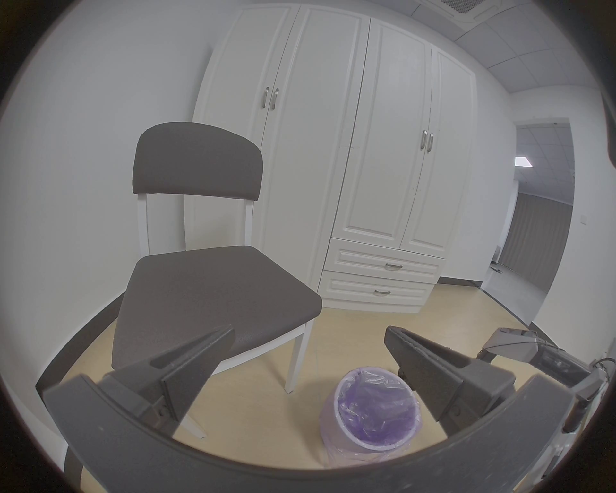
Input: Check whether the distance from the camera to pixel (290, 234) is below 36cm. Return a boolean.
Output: False
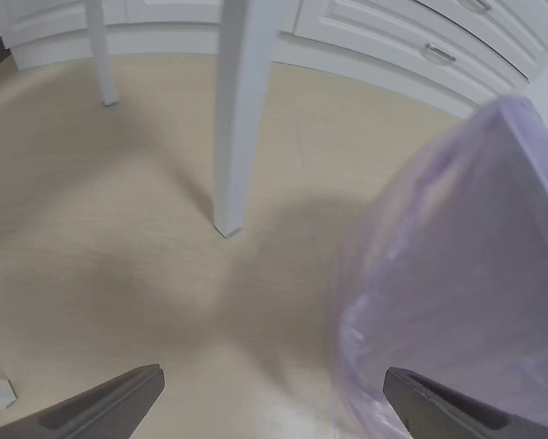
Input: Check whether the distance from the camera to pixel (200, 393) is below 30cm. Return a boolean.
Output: True
